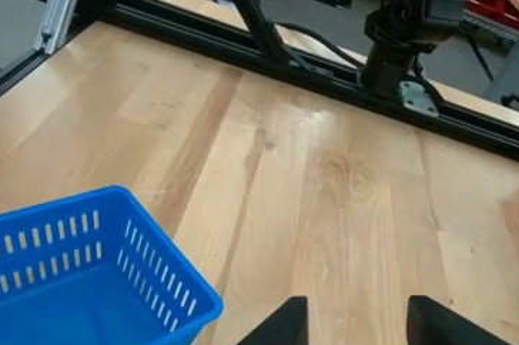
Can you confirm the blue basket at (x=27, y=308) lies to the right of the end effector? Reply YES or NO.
NO
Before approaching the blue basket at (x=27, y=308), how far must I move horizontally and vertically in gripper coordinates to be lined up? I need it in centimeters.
18.0 to the left; 7.9 down
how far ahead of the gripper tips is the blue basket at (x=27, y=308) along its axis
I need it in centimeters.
14.0
